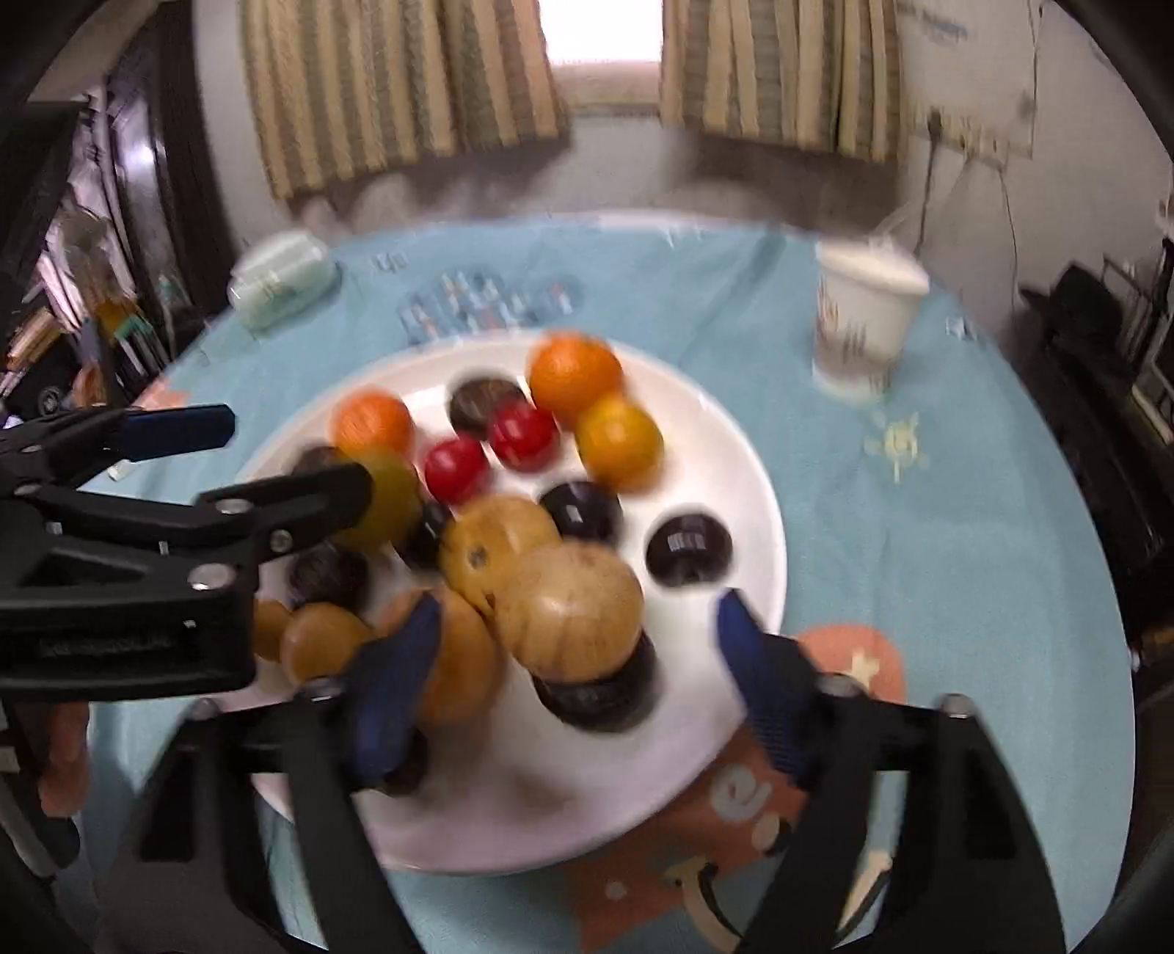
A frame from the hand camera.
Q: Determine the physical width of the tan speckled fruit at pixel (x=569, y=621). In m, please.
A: About 0.040 m across.
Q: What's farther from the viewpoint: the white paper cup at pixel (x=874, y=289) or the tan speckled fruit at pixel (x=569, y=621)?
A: The white paper cup is farther.
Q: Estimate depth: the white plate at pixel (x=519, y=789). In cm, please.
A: Roughly 12.0 cm.
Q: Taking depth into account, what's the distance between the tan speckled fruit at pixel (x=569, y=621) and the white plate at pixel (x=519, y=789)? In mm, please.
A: Looks like 68 mm.
